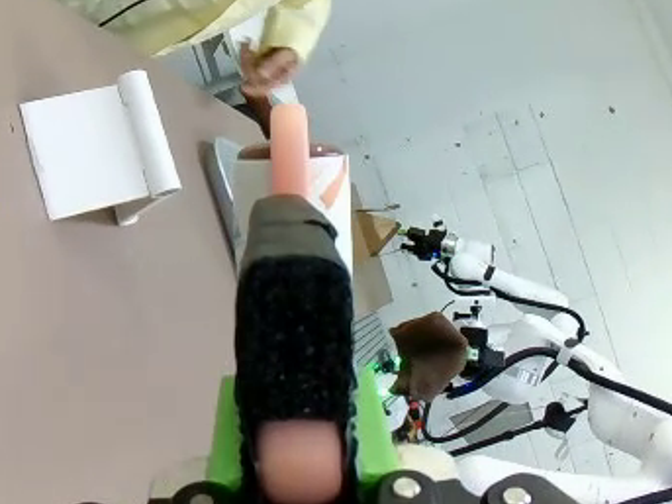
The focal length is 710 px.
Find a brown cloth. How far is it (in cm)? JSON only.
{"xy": [432, 346], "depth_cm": 117.4}
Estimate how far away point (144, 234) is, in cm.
70.8
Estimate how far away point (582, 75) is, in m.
3.808
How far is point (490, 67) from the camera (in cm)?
394.9
